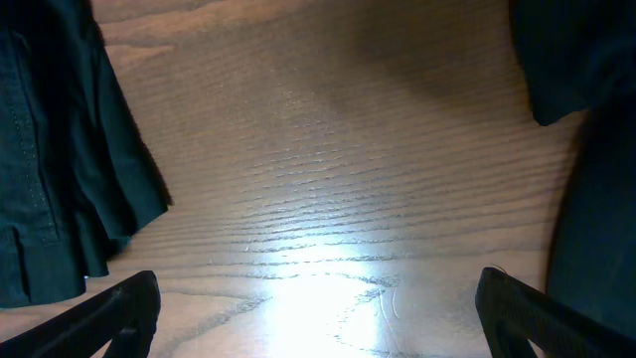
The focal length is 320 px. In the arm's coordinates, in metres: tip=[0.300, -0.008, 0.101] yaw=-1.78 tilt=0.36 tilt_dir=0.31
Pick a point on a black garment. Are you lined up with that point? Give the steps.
Black garment: at (82, 195)
Spot straight below the gripper: (348, 212)
Offset right in the picture ≈ -0.204 m
Offset up in the picture ≈ 0.004 m
Picture right, in the arm's axes = (cos(yaw), sin(yaw)) = (cos(-1.78), sin(-1.78)) = (-0.208, -0.978)
Picture up, in the arm's axes = (-sin(yaw), cos(yaw)) = (0.978, -0.208)
Move = offset right × picture right + offset up × picture up = -0.204 × (-0.208, -0.978) + 0.004 × (0.978, -0.208) = (0.046, 0.199) m
Goal = tip + move = (0.300, -0.008) + (0.046, 0.199) = (0.346, 0.191) m
Distance to move = √(0.046² + 0.199²) = 0.204 m
Lined up (within 0.02 m)? 0.204 ≥ 0.02, so no
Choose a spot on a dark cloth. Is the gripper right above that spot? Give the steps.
Dark cloth: at (572, 34)
Spot straight below the gripper: (348, 212)
Offset right in the picture ≈ 0.109 m
Offset up in the picture ≈ 0.097 m
Picture right, in the arm's axes = (cos(yaw), sin(yaw)) = (cos(-1.78), sin(-1.78)) = (-0.208, -0.978)
Picture up, in the arm's axes = (-sin(yaw), cos(yaw)) = (0.978, -0.208)
Move = offset right × picture right + offset up × picture up = 0.109 × (-0.208, -0.978) + 0.097 × (0.978, -0.208) = (0.072, -0.127) m
Goal = tip + move = (0.300, -0.008) + (0.072, -0.127) = (0.372, -0.135) m
Distance to move = √(0.072² + (-0.127)²) = 0.146 m
Lined up (within 0.02 m)? 0.146 ≥ 0.02, so no
